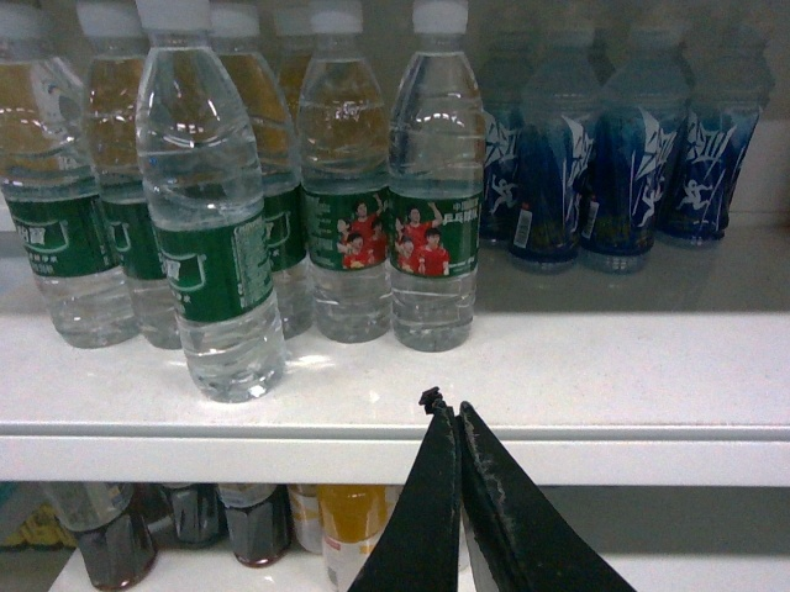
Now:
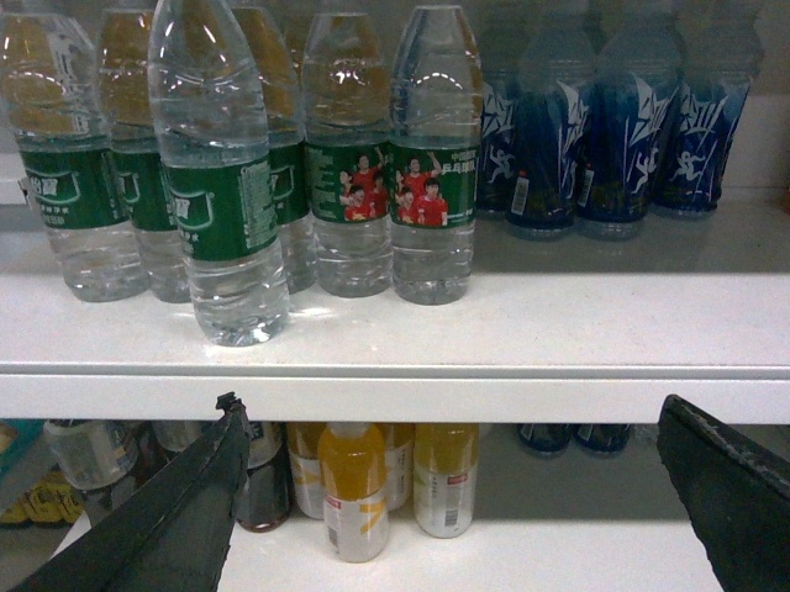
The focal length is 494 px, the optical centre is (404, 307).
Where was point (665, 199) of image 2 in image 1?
[672, 227]
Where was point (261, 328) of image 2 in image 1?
[256, 383]
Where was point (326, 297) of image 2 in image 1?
[324, 343]
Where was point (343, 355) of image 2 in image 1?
[342, 413]
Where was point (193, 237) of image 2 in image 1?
[184, 298]
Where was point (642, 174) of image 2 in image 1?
[648, 207]
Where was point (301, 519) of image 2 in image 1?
[301, 553]
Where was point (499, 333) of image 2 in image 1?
[502, 386]
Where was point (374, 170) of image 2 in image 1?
[373, 217]
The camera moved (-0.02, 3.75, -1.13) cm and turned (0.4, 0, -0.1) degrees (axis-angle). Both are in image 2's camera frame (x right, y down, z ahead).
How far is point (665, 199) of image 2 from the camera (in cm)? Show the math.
Same point in image 1: (672, 227)
Lens distortion: small
With the camera's turn undone = (672, 227) rotated by (-0.4, 0, 0.1) degrees = (672, 231)
Shift in y = 231 - 199 = 32 px
Pixels from centre = 231 - 307 = -76 px
Depth = (focal length × move down - pixels from centre × move ahead) / shift = (494 × 3.75 - (-76) × (-1.13)) / 32 = (1852.5 - 85.88) / 32 = 1766.62 / 32 = 55.2 cm
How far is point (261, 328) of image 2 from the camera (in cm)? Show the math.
Same point in image 1: (256, 383)
Lens distortion: small
With the camera's turn undone = (256, 383) rotated by (-0.4, 0, 0.1) degrees = (256, 386)
Shift in y = 386 - 328 = 58 px
Pixels from centre = 386 - 307 = 79 px
Depth = (focal length × move down - pixels from centre × move ahead) / shift = (494 × 3.75 - 79 × (-1.13)) / 58 = (1852.5 - (-89.27)) / 58 = 1941.77 / 58 = 33.5 cm
